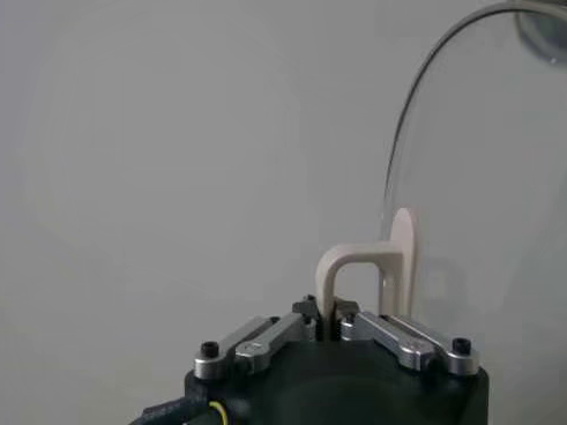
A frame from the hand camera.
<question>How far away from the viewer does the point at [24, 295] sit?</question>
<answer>77.8 centimetres</answer>
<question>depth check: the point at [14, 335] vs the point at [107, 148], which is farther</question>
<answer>the point at [14, 335]</answer>
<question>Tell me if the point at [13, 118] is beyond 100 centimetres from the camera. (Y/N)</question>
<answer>N</answer>
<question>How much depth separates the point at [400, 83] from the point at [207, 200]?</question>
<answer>11.0 centimetres</answer>
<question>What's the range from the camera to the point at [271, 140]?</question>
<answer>59.7 centimetres</answer>
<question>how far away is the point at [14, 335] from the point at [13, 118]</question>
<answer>45.3 centimetres</answer>
